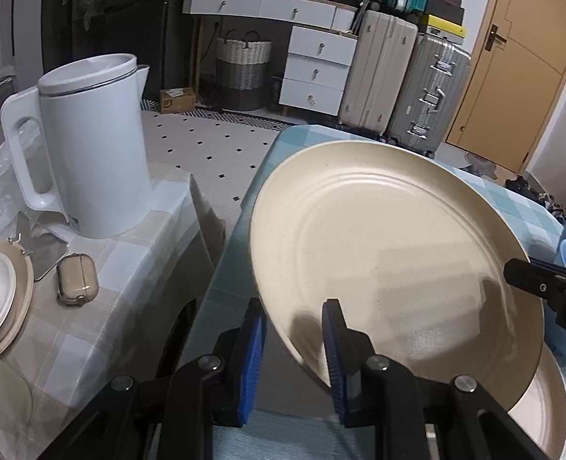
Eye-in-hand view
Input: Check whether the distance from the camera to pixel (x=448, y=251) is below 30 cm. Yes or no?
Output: Yes
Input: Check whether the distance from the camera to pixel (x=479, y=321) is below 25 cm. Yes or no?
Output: Yes
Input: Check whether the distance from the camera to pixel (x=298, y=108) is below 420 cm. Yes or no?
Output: Yes
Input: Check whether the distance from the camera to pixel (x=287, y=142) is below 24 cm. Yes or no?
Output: No
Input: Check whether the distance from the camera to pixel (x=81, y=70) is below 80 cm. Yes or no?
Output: Yes
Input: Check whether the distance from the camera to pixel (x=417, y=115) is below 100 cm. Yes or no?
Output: No
